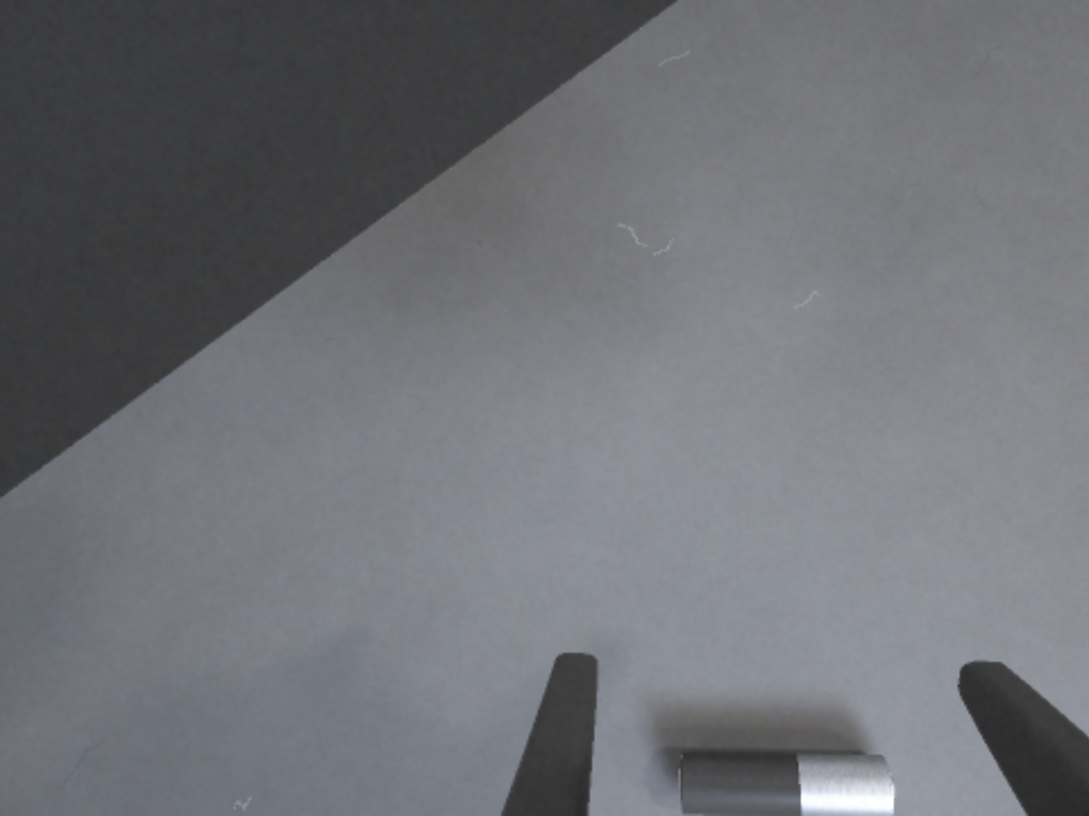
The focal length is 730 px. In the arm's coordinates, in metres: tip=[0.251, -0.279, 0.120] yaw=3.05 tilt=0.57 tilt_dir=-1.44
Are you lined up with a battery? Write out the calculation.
Battery: at (786, 785)
Going straight down, the gripper lands at: (758, 655)
Error right in the image ≈ 0.005 m
Error up in the image ≈ -0.030 m
Image right, in the arm's axes = (cos(yaw), sin(yaw)) = (cos(3.05), sin(3.05)) = (-0.996, 0.091)
Image up, in the arm's axes = (-sin(yaw), cos(yaw)) = (-0.091, -0.996)
Move = error right × image right + error up × image up = 0.005 × (-0.996, 0.091) + (-0.030) × (-0.091, -0.996) = (-0.002, 0.030) m
New position = tip + move = (0.251, -0.279) + (-0.002, 0.030) = (0.249, -0.249) m
Distance to move = √((-0.002)² + 0.030²) = 0.030 m
Lined up (within 0.02 m)? 0.030 ≥ 0.02, so no
